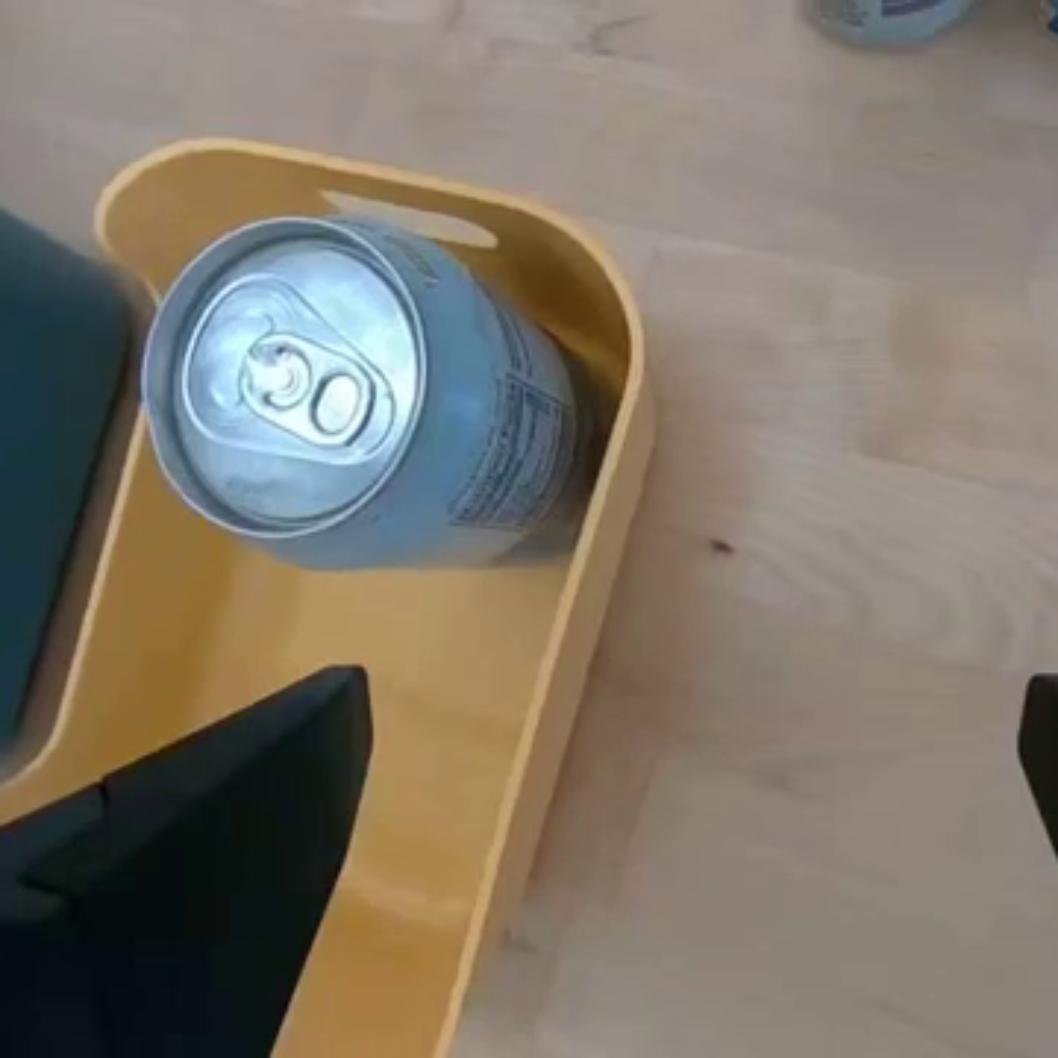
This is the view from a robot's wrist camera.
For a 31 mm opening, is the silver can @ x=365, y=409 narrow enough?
Nope
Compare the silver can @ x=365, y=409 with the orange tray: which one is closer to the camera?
The silver can
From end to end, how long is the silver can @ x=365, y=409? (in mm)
Approximately 84 mm
